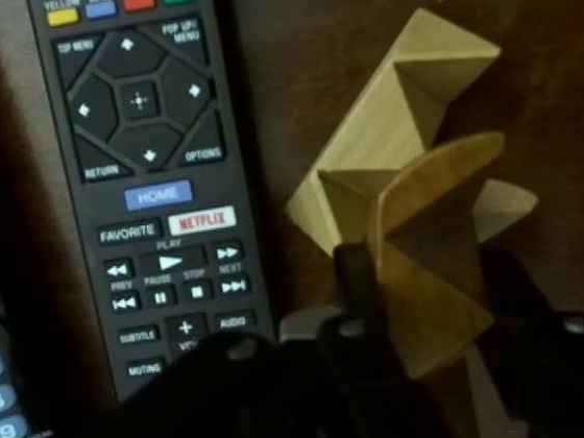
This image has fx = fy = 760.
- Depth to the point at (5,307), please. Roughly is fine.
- Maybe 193 mm.
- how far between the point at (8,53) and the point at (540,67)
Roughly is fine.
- Estimated: 138 mm.
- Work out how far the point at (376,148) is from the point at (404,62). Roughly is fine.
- I get 21 mm.
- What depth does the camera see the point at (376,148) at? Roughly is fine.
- About 179 mm from the camera.
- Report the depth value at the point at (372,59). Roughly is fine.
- Close to 196 mm.
